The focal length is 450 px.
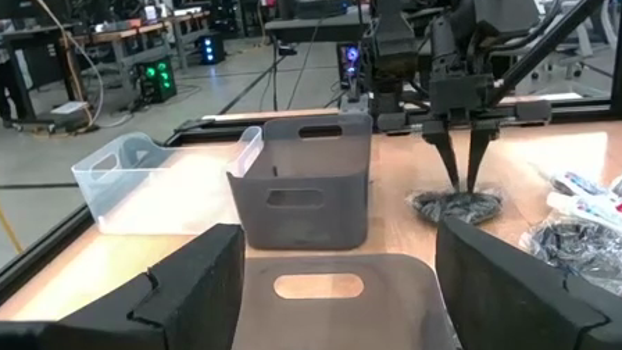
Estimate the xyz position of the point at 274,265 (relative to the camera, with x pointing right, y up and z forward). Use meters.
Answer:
(-0.025, -0.061, 0.308)

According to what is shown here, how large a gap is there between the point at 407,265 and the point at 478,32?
26.8 centimetres

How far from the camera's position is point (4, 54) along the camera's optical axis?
3953 millimetres

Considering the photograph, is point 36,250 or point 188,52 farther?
point 188,52

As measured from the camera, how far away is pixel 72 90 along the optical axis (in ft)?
15.007

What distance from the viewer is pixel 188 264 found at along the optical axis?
7.8 centimetres

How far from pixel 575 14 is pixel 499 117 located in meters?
0.322

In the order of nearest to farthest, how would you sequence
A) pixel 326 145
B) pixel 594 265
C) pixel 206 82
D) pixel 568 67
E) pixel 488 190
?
pixel 594 265 → pixel 488 190 → pixel 326 145 → pixel 568 67 → pixel 206 82

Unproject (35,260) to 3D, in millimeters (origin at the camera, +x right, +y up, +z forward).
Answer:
(-287, -89, 461)

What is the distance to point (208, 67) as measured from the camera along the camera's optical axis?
217.21 inches

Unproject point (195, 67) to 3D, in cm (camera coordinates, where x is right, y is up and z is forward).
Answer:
(-148.2, 137.3, 563.2)

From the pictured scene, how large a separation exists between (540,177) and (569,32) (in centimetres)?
28.3

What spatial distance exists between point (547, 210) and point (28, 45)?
4.643m

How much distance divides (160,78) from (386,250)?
4592 mm

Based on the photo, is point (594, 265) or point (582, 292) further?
point (594, 265)

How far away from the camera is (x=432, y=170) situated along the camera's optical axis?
603mm

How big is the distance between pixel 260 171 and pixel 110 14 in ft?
15.332

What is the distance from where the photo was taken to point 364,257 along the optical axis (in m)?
0.291

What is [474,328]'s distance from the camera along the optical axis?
0.295 feet

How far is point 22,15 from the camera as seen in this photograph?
3.754 metres

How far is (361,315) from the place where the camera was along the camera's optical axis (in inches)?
12.22

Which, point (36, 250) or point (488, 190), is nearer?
point (36, 250)

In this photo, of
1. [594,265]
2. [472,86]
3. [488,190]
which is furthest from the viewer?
[488,190]
